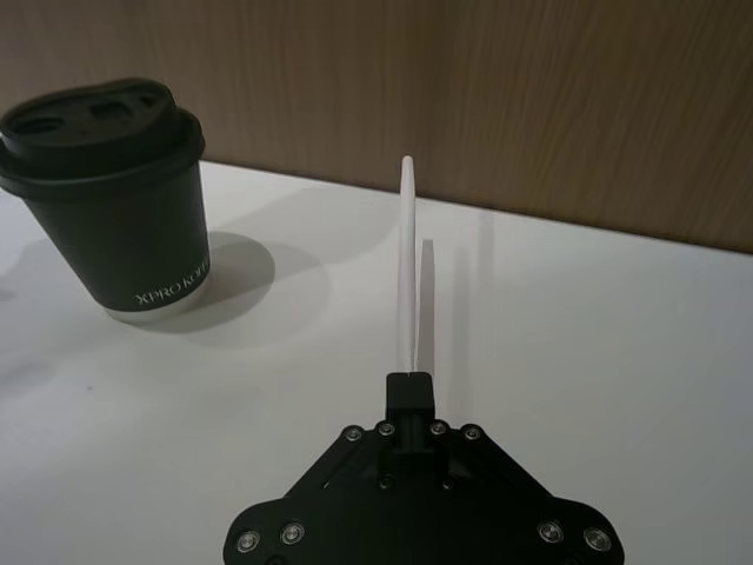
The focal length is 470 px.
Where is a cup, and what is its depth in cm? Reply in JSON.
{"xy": [100, 159], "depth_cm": 18.8}
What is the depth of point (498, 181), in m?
0.340
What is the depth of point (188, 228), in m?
0.236
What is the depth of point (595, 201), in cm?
32.7
